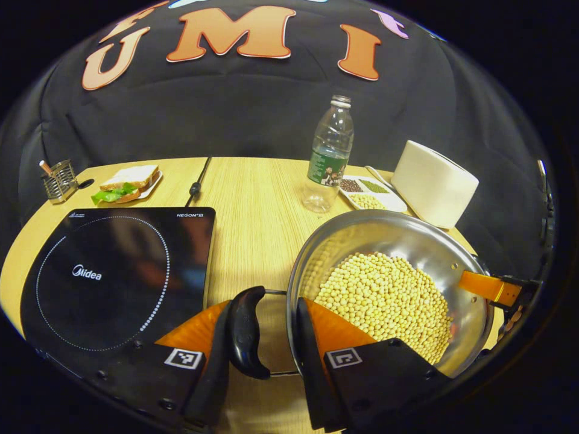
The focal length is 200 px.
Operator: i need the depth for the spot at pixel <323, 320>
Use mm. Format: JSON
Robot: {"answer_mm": 108}
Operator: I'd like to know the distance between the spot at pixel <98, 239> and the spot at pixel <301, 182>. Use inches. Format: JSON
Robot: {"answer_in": 16.8}
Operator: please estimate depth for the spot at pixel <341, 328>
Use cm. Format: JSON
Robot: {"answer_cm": 9.7}
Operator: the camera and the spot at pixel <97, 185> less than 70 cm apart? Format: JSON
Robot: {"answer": true}
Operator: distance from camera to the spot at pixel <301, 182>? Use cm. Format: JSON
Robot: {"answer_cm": 45.8}
